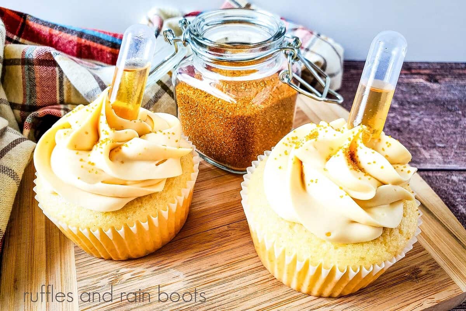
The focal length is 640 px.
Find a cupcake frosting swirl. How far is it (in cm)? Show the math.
Location: (109, 155)
Edges: (34, 162), (189, 147)
Span in the image = √((189 - 34)² + (162 - 147)²) = 156 px
True span ≈ 6.3 cm
Depth = focal length · true span / span in the image = 640 · 6.3 / 156 = 25.8 cm
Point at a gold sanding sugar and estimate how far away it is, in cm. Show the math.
Location: (237, 118)
Edges: (181, 124), (293, 112)
Span in the image = √((293 - 181)² + (124 - 112)²) = 113 px
True span ≈ 5.3 cm
Depth = focal length · true span / span in the image = 640 · 5.3 / 113 = 30.0 cm
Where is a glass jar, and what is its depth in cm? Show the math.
Location: (239, 84)
Edges: (233, 171), (244, 9)
Span in the image = √((244 - 233)² + (171 - 9)²) = 162 px
True span ≈ 7.6 cm
Depth = focal length · true span / span in the image = 640 · 7.6 / 162 = 30.0 cm
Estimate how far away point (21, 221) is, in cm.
29.5
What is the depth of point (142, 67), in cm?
26.7
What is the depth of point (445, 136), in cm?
36.4
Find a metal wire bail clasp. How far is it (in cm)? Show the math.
Location: (313, 70)
Edges: (284, 48), (335, 103)
Span in the image = √((335 - 284)² + (103 - 48)²) = 75 px
True span ≈ 3.5 cm
Depth = focal length · true span / span in the image = 640 · 3.5 / 75 = 29.9 cm
